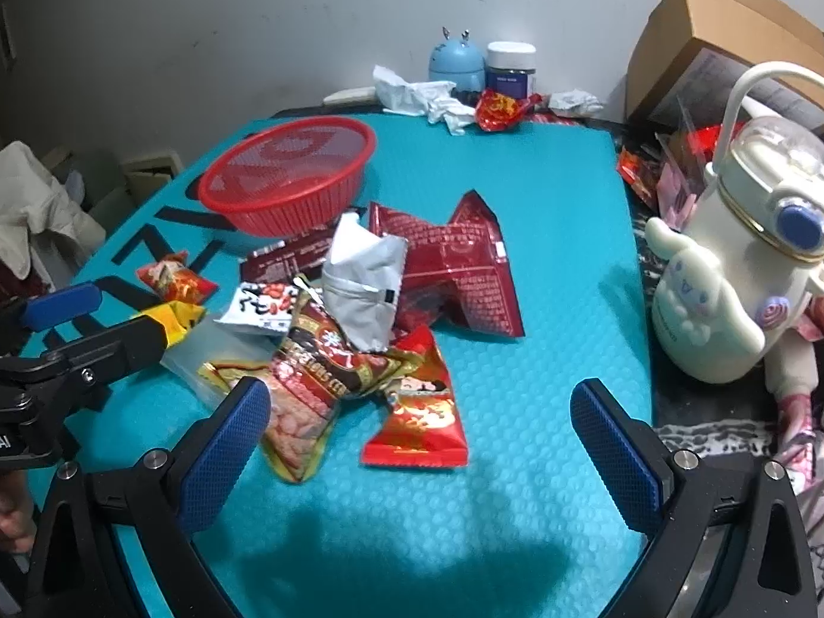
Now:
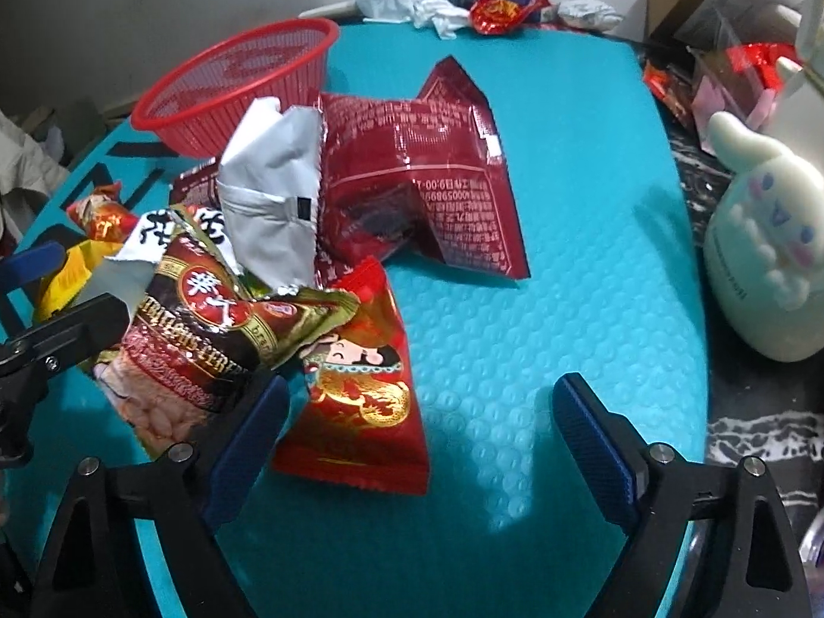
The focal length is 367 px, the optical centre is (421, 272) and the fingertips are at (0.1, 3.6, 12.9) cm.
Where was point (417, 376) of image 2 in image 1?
[456, 399]
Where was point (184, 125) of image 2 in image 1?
[257, 212]
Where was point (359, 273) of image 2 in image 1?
[414, 335]
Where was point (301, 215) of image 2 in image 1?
[387, 300]
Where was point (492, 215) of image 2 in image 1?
[500, 297]
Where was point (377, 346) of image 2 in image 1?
[431, 380]
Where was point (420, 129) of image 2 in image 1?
[456, 244]
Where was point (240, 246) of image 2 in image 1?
[338, 316]
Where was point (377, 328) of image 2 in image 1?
[429, 369]
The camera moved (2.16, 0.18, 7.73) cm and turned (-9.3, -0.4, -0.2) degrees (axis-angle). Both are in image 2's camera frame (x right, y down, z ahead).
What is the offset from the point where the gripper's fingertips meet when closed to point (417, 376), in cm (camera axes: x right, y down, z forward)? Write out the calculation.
Same point in image 1: (456, 399)
Lens distortion: too large to triangulate
Depth by eye ≈ 13.2 cm
Right of the camera ≈ -0.2 cm
Down from the camera ≈ 3.9 cm
From the fingertips = (right, down, depth) - fingertips = (-0.2, 3.9, 13.2) - (0.1, 3.6, 12.9) = (-0.3, 0.3, 0.3) cm
Between the fingers? yes
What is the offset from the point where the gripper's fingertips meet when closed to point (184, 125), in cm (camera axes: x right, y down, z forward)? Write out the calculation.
Same point in image 1: (257, 212)
Lens distortion: too large to triangulate
Depth by eye ≈ 18.4 cm
Right of the camera ≈ -15.1 cm
Down from the camera ≈ -9.4 cm
From the fingertips = (right, down, depth) - fingertips = (-15.1, -9.4, 18.4) - (0.1, 3.6, 12.9) = (-15.2, -13.0, 5.5) cm
Between the fingers? no
